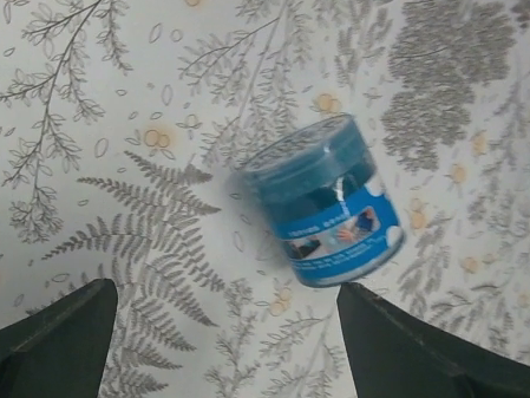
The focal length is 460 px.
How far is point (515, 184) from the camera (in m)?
0.350
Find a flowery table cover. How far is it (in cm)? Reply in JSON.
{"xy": [67, 100], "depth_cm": 23.0}
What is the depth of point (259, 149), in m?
0.270
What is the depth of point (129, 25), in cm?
23.7
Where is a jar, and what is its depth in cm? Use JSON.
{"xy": [316, 186], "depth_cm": 21.7}
